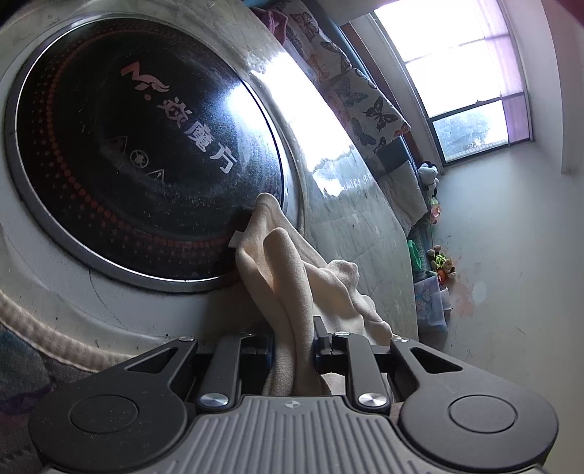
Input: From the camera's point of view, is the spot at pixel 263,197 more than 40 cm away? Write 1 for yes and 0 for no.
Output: 0
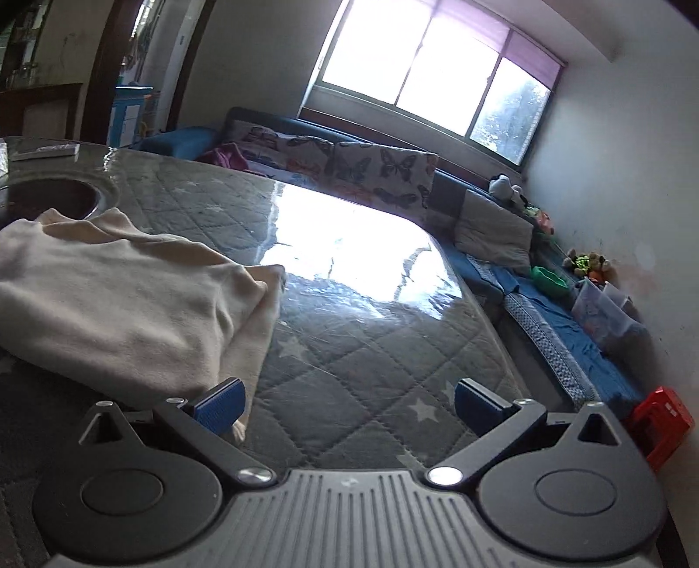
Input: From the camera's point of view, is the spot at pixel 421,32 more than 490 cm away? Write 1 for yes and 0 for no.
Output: 0
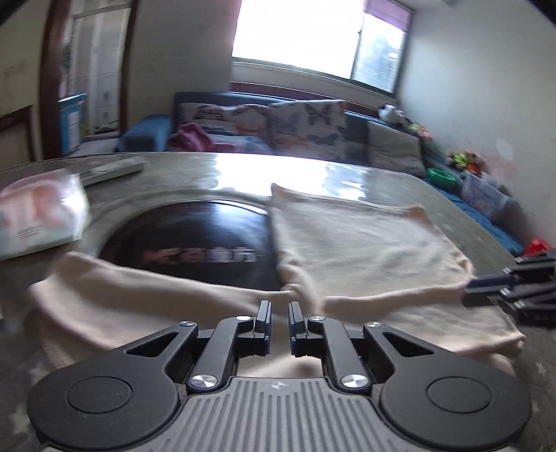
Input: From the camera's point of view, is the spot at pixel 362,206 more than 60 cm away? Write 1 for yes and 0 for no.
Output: 0
